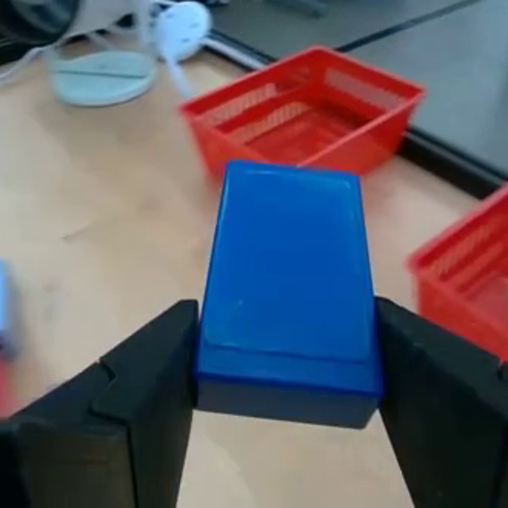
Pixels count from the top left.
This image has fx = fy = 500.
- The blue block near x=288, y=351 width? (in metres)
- about 0.031 m
